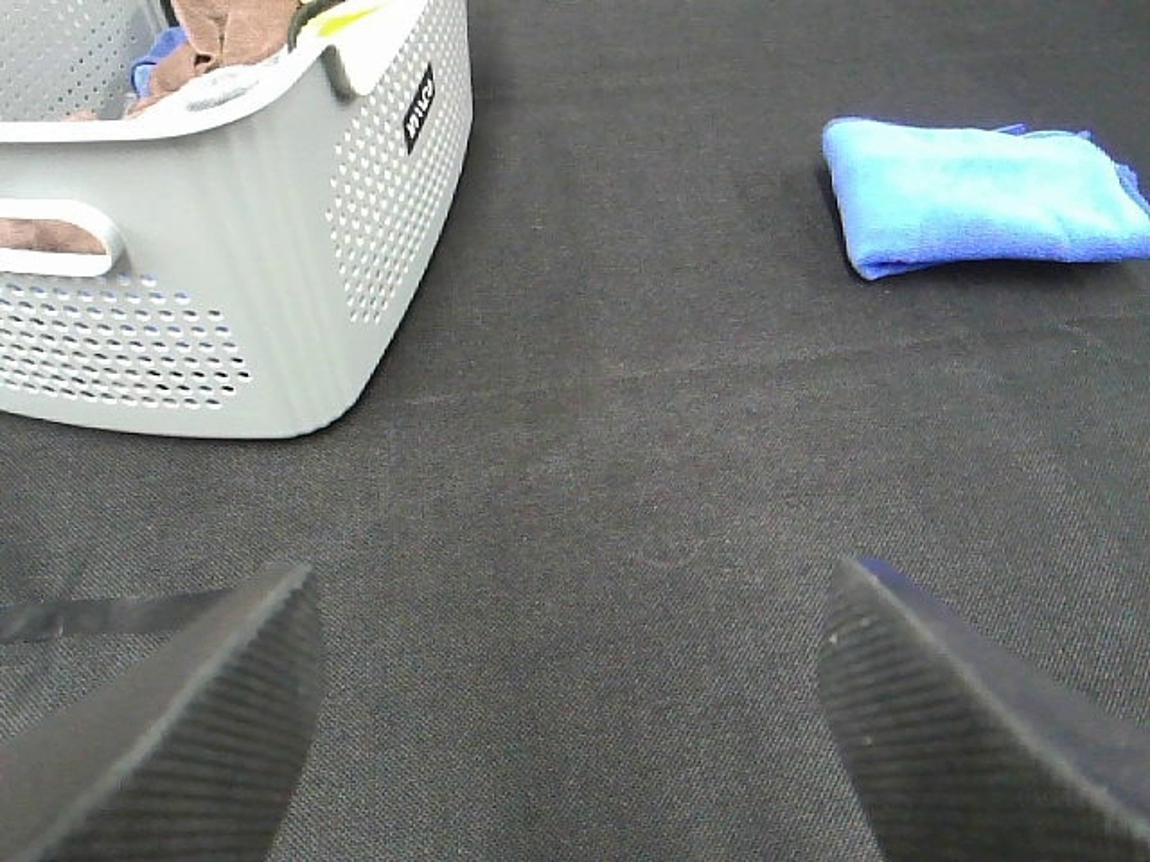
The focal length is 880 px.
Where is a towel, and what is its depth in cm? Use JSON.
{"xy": [978, 193], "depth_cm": 51.0}
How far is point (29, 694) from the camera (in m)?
0.365
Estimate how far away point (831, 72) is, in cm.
67.8
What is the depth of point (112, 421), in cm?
44.6
